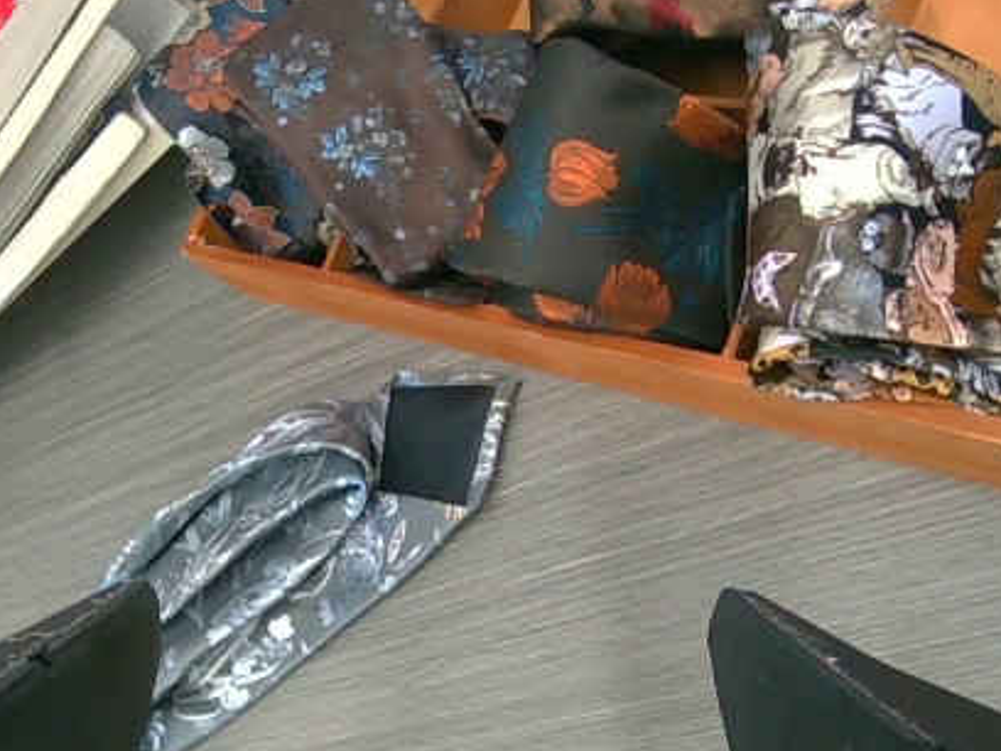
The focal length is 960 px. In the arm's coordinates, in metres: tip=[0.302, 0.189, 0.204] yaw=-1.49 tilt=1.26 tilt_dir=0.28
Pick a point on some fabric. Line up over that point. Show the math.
Fabric: pixel (349, 494)
Spot straight below the gripper: (754, 721)
Offset right in the image ≈ -0.143 m
Offset up in the image ≈ 0.094 m
Image right, in the arm's axes = (cos(yaw), sin(yaw)) = (cos(-1.49), sin(-1.49)) = (0.081, -0.997)
Image up, in the arm's axes = (-sin(yaw), cos(yaw)) = (0.997, 0.081)
Move = offset right × image right + offset up × image up = -0.143 × (0.081, -0.997) + 0.094 × (0.997, 0.081) = (0.082, 0.150) m
Target = tip + move = (0.302, 0.189) + (0.082, 0.150) = (0.384, 0.339) m
Length of the move = √(0.082² + 0.150²) = 0.171 m
Lined up before moving (within 0.02 m)? 0.171 ≥ 0.02, so no
